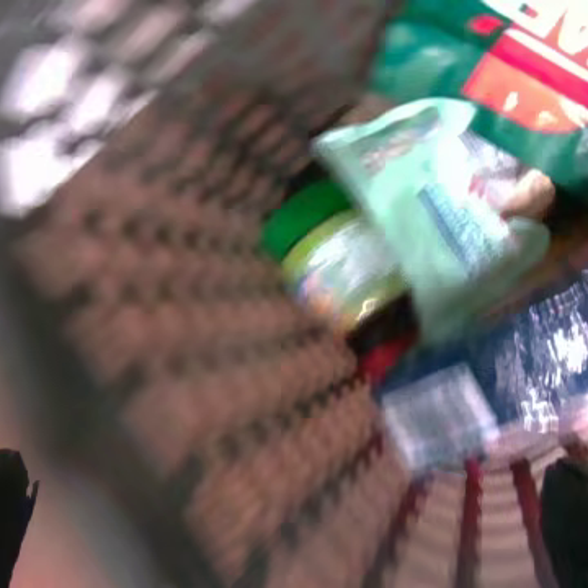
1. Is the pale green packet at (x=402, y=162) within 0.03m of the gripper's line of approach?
no
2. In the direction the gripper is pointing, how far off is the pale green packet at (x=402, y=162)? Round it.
21cm more.
